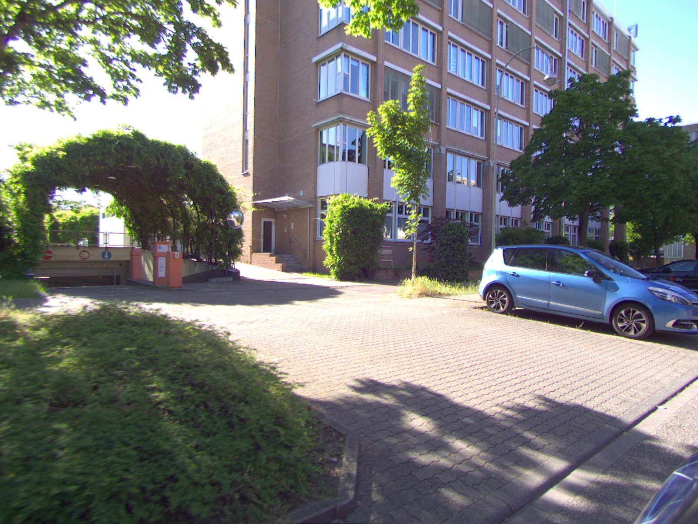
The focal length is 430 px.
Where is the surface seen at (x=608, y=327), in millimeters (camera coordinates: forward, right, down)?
(8871, 5239, 1261)

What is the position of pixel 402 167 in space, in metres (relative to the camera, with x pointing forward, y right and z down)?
(13.10, 1.61, -2.75)

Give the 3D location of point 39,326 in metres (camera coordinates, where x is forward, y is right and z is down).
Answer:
(3.83, -2.77, 0.56)

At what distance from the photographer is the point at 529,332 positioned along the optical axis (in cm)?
765

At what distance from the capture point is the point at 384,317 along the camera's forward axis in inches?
323

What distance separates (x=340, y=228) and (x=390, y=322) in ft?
33.9

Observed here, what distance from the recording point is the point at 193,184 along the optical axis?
16.9 metres

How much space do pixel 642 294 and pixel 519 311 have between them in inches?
108

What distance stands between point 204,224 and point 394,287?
9.51 m

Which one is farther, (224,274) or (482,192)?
(482,192)

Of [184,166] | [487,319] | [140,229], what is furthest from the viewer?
[140,229]

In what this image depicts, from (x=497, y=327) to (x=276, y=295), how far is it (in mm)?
5409

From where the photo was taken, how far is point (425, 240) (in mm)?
25999

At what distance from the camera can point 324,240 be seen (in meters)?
18.5

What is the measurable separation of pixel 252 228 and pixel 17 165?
41.0ft

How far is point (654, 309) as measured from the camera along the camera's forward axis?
791 centimetres

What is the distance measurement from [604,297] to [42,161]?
15701 mm

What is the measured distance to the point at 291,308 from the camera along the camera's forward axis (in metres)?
8.78

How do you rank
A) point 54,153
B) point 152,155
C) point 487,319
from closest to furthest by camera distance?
point 487,319 < point 54,153 < point 152,155

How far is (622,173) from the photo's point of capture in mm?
16729

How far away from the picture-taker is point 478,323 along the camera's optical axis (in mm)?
8113

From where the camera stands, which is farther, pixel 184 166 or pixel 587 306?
pixel 184 166

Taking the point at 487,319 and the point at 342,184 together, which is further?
the point at 342,184
